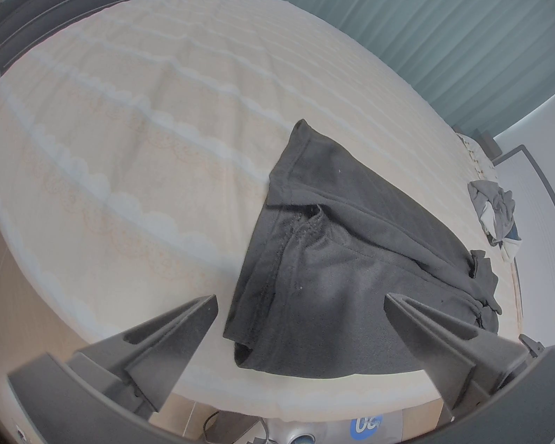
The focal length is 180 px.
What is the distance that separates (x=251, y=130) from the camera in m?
0.162

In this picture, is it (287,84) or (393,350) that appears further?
(287,84)

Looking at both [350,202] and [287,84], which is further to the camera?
[287,84]

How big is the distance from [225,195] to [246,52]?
0.820 ft

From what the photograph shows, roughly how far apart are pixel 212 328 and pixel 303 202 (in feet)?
0.328

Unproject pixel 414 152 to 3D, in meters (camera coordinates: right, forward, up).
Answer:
(0.282, 0.297, 0.143)

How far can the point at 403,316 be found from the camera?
0.225ft

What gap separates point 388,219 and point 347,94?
25.9cm

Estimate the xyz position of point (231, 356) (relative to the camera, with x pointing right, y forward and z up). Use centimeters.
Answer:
(-2.9, 9.4, -8.0)

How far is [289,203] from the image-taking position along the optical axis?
5.01 inches

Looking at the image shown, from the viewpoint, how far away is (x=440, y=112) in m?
0.995

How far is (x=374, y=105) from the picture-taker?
30.4 centimetres

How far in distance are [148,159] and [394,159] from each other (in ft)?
1.036

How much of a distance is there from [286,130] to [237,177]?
8.4 cm

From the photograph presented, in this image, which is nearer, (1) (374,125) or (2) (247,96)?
(2) (247,96)

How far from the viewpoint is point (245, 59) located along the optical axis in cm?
20.0

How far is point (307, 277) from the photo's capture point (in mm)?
118

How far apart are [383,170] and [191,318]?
0.265 m

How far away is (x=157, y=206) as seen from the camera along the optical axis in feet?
0.353

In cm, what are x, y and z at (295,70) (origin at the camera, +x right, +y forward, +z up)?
(2.3, 23.6, 24.3)

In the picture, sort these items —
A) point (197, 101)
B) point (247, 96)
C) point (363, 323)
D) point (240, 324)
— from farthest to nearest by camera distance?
point (247, 96)
point (197, 101)
point (363, 323)
point (240, 324)

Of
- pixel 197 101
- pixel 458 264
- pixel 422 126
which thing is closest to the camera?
pixel 197 101

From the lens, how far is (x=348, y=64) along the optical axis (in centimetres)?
36.5
